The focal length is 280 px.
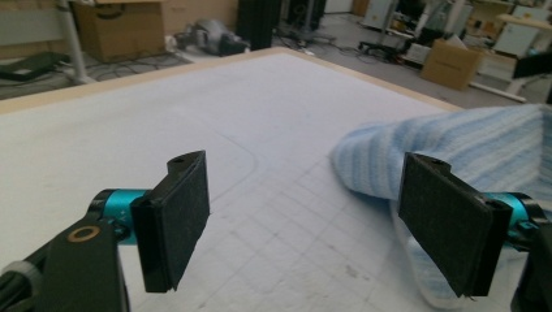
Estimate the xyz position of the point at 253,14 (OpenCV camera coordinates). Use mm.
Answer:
(-110, -678, 1351)

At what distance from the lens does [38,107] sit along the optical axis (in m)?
0.30

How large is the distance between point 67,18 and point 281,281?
1.91 metres

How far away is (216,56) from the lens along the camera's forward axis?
237.1 cm

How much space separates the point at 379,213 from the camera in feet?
0.77

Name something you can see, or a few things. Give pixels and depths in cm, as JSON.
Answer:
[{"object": "cloth", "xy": [449, 139], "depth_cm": 20.4}]

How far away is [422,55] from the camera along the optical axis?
2874mm

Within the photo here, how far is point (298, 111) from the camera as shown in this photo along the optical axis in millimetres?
373

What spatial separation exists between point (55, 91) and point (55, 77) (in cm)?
182.4

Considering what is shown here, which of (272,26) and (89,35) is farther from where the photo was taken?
(89,35)

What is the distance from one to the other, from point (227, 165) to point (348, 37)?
157.80 inches

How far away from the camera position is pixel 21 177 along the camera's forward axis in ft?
0.70

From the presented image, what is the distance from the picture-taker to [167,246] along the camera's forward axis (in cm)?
6.9

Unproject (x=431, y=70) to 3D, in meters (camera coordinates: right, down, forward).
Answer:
(1.458, -0.802, 2.636)

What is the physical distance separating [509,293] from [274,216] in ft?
0.55

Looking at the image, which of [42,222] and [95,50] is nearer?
[42,222]

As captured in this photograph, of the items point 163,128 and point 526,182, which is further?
point 163,128

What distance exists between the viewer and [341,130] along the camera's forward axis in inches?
13.57
